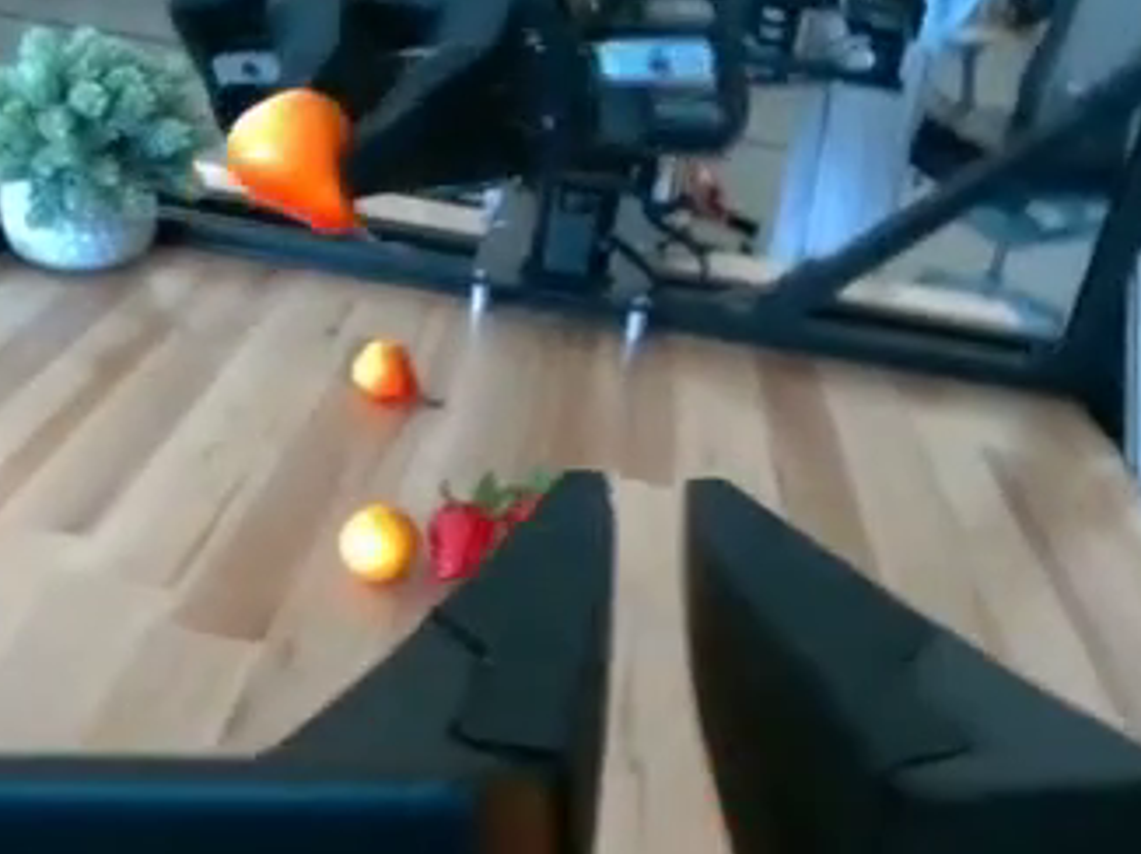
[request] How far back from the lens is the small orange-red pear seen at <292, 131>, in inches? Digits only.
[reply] 10.7
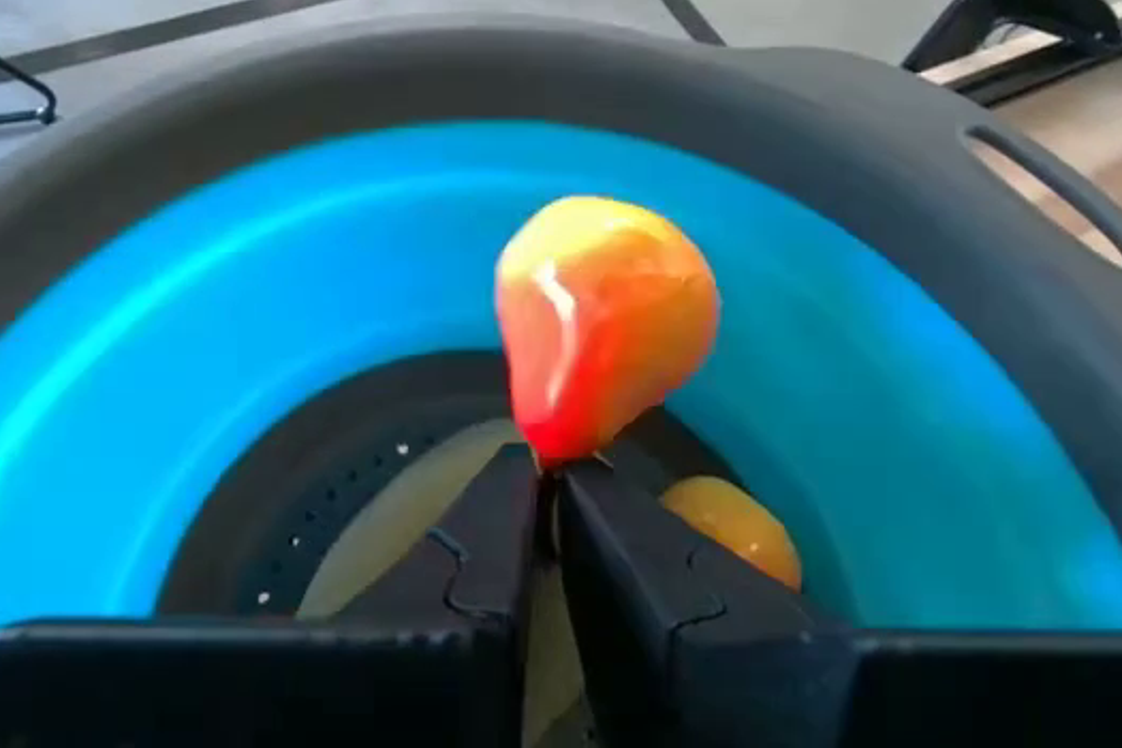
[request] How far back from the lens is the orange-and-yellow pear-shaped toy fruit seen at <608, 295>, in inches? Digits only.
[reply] 3.7
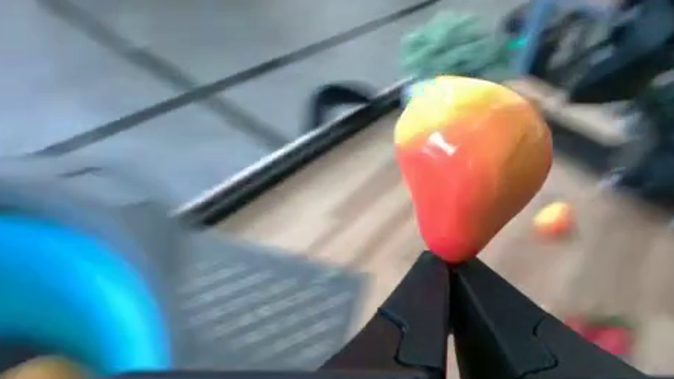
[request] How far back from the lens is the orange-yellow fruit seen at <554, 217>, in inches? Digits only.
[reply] 21.9
